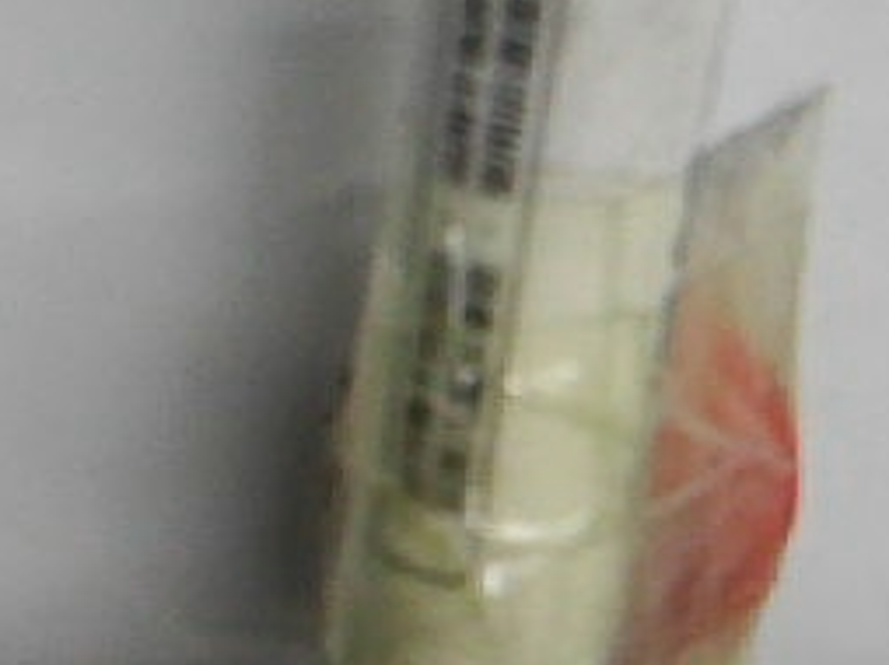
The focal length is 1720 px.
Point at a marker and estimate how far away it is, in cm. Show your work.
Pixel: (505, 393)
Endpoints: (346, 520), (636, 565)
Apparent size = √((636 − 346)² + (565 − 520)²) = 293 px
Real size ≈ 1.5 cm
Distance from the camera = focal length × real size / apparent size = 1720 × 1.5 / 293 = 8.8 cm
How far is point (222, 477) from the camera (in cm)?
12.9
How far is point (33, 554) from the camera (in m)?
0.13
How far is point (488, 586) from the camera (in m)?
0.09
